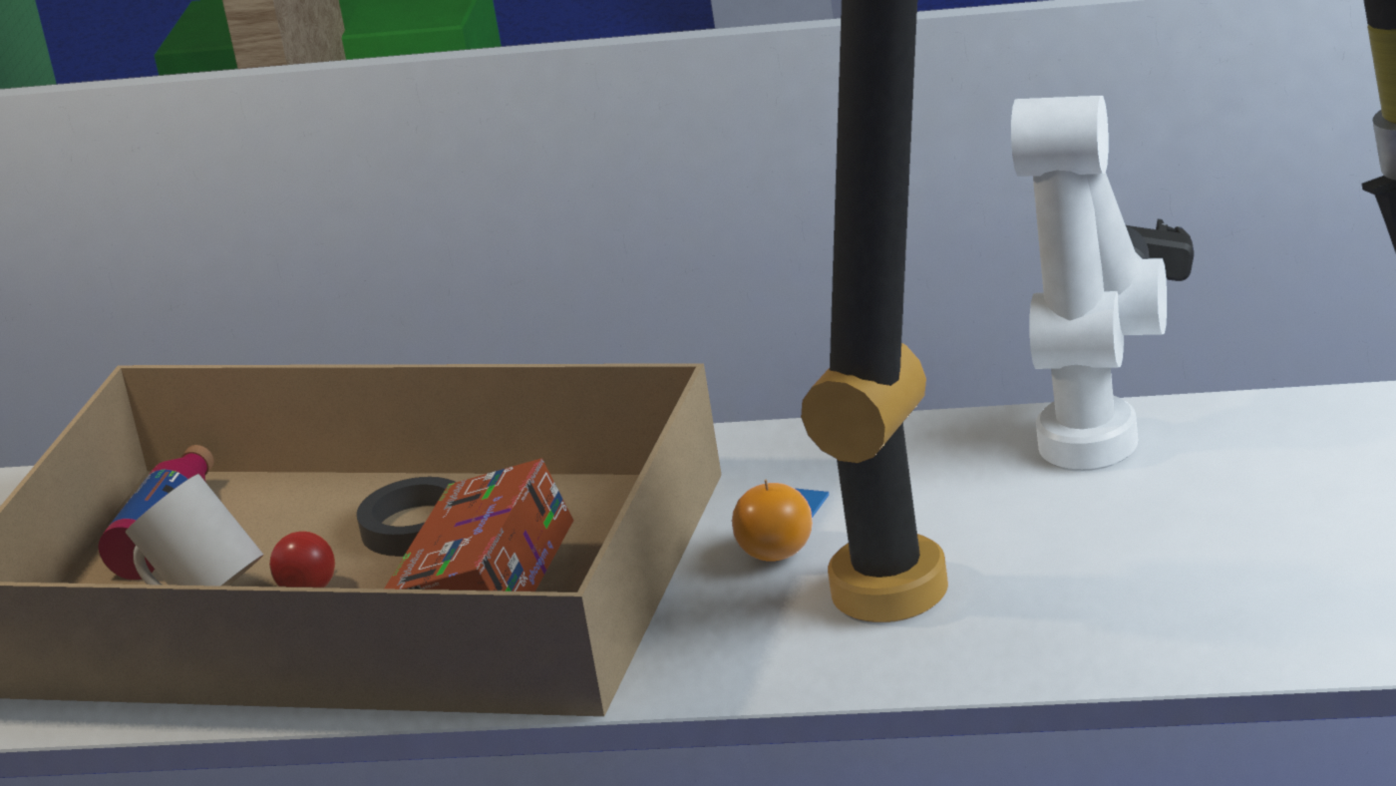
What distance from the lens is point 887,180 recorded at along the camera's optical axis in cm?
260.9

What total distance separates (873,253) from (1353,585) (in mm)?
507

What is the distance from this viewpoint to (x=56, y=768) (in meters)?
2.827

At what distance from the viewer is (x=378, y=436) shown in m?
3.144

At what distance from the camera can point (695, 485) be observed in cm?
299.0

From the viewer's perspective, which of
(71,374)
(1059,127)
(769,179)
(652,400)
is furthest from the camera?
(71,374)

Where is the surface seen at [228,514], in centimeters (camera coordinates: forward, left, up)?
(295.7, 42.7, -11.0)

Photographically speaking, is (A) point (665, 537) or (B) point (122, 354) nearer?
(A) point (665, 537)

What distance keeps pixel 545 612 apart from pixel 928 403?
0.888 meters

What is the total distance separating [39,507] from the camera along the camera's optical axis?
3.025 meters

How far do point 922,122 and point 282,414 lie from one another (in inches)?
28.35

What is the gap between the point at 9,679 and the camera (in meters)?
2.888

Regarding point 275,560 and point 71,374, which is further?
point 71,374

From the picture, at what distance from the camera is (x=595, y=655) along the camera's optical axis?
106.89 inches

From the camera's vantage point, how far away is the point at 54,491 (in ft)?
10.015

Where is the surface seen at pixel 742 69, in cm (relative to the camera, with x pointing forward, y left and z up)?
(332.5, -4.5, 33.1)

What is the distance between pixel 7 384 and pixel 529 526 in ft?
3.173

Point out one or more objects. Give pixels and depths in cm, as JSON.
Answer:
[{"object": "box", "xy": [489, 534], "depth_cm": 284.5}]
